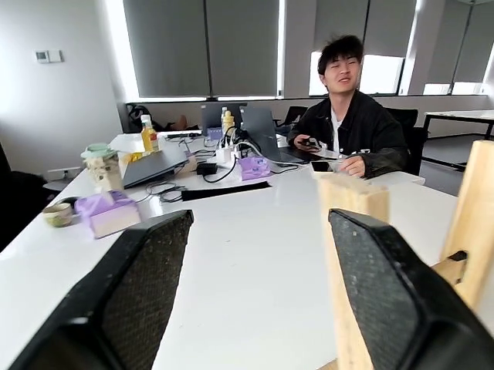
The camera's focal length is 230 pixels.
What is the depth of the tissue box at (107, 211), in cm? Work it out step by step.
Physical size ≈ 9.7 cm
Edges: (101, 193), (115, 232)
Apparent size = √((115 - 101)² + (232 - 193)²) = 41 px
Depth = focal length × physical size / apparent size = 230 × 9.7 / 41 = 54.4 cm
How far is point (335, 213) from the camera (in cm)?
9.4
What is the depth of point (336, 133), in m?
1.086
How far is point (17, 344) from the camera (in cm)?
29.1
